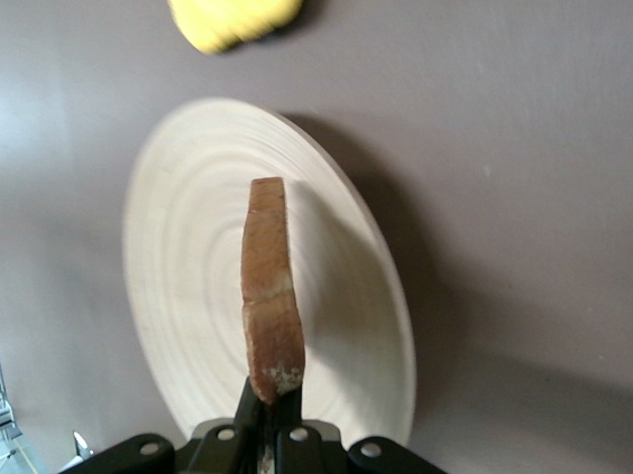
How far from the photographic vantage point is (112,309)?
1.760ft

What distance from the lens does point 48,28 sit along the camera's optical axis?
20.26 inches

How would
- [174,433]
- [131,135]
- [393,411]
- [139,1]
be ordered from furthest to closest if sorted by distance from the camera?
1. [174,433]
2. [131,135]
3. [139,1]
4. [393,411]

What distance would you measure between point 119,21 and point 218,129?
0.722ft

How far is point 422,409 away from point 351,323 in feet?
0.24

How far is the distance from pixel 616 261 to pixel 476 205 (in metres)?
0.06

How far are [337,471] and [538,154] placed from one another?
15.6 cm

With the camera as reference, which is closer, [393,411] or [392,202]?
[393,411]

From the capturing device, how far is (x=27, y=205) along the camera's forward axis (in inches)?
27.41

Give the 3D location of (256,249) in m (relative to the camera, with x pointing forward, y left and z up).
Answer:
(0.158, 0.022, -0.005)

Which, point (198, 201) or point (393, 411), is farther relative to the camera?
point (198, 201)

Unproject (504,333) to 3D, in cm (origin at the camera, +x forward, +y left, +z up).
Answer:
(21.6, -9.3, -4.8)

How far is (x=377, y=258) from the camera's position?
0.689 ft

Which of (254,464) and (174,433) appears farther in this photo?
(174,433)

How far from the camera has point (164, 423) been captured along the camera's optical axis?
499 mm

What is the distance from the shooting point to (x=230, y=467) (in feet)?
0.33

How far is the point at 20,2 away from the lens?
55.7 centimetres

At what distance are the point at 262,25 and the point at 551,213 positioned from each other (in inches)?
7.68

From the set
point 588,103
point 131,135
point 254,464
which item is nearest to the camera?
point 254,464

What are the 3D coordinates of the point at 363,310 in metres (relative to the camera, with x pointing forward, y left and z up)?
(0.226, -0.024, -0.039)

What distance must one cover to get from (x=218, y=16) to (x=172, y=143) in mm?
92

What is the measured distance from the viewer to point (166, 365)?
38.8 centimetres

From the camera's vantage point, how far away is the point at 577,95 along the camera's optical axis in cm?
17.8
